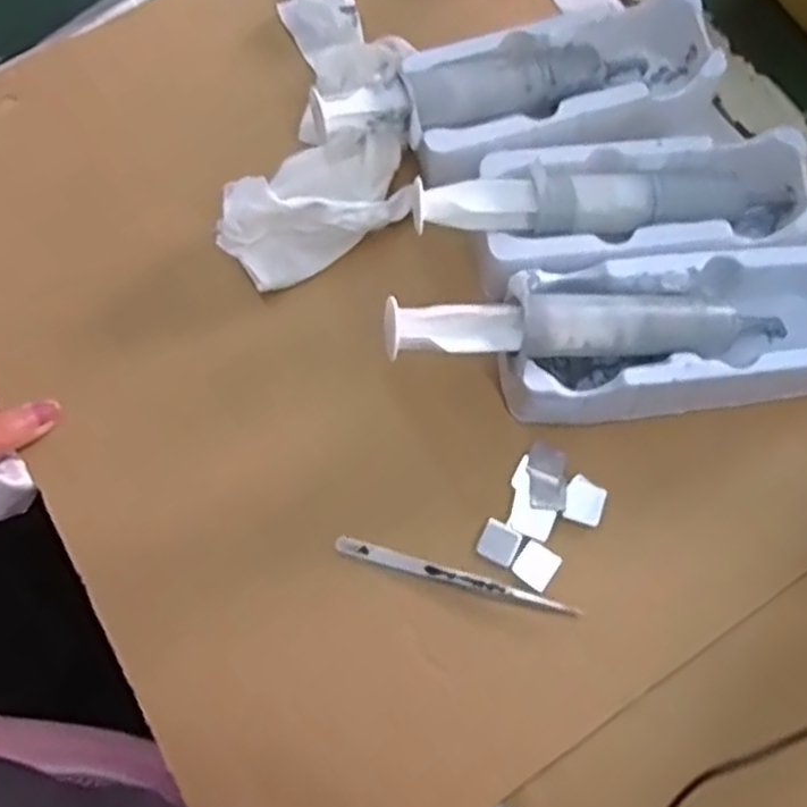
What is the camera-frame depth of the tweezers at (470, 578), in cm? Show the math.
Opposite edges: (334, 545), (576, 614)
Actual span across the line of sight ≈ 13.1 cm
Span in pixels = √((576 - 334)² + (614 - 545)²) = 252 px
Focal length ≈ 800 px
Distance = focal length × actual span / span in pixels = 800 × 13.1 / 252 = 41.6 cm
